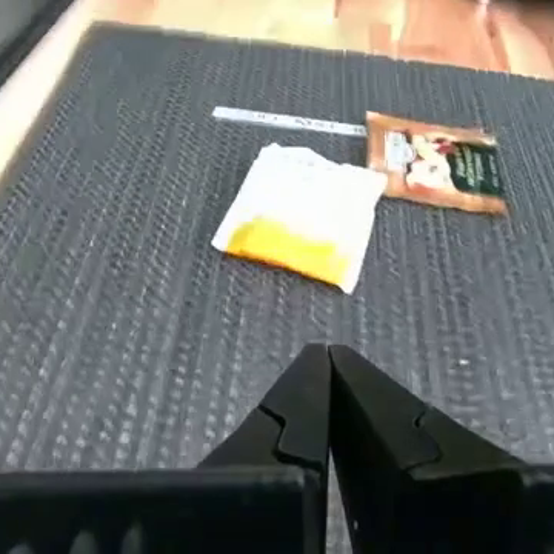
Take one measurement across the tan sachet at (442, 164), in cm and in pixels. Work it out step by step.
Actual span ≈ 7.5 cm
Edges: (368, 153), (499, 174)
Span in the image = √((499 - 368)² + (174 - 153)²) = 133 px
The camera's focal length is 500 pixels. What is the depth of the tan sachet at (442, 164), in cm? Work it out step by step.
Distance = focal length · actual span / span in the image = 500 · 7.5 / 133 = 28.2 cm
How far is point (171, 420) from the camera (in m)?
0.183
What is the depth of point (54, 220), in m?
0.236
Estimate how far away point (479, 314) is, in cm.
22.5
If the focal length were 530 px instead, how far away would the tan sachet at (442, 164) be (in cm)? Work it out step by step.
Distance = focal length · actual span / span in the image = 530 · 7.5 / 133 = 29.9 cm
